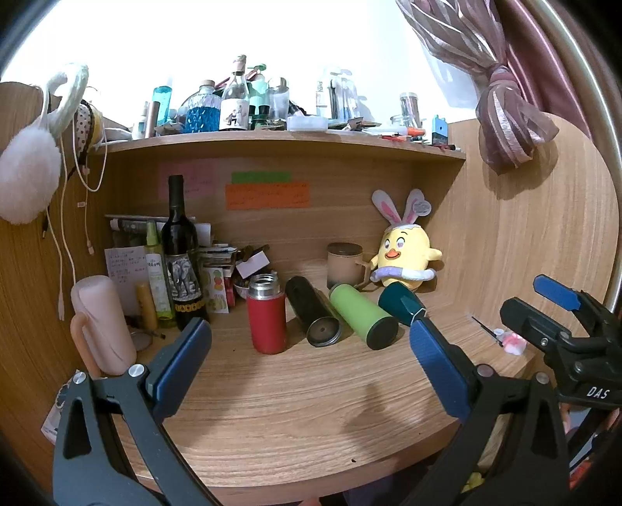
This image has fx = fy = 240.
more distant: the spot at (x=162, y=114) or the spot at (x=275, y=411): The spot at (x=162, y=114).
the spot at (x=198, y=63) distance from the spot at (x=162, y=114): 0.226 m.
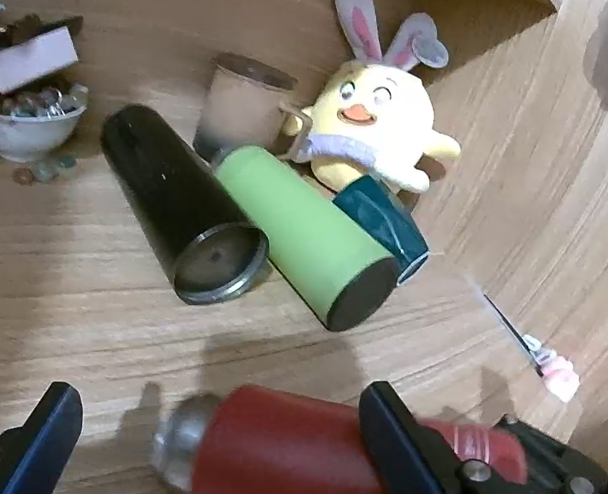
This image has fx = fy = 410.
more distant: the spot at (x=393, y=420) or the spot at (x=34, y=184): The spot at (x=34, y=184).
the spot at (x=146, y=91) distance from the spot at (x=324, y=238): 0.282 m.
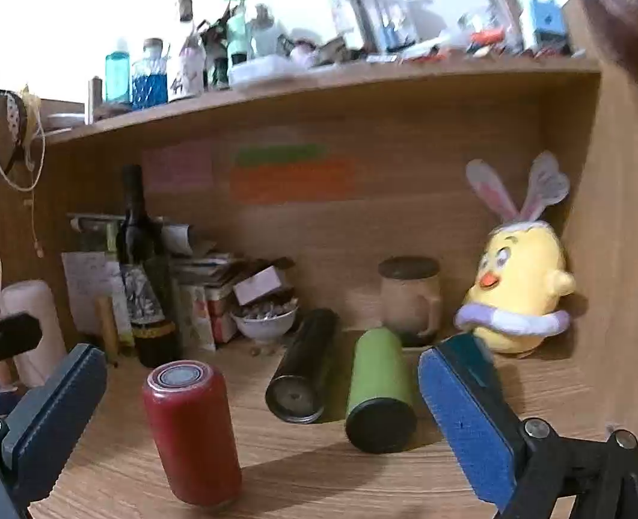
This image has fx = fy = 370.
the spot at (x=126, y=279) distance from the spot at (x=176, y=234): 0.101 m.
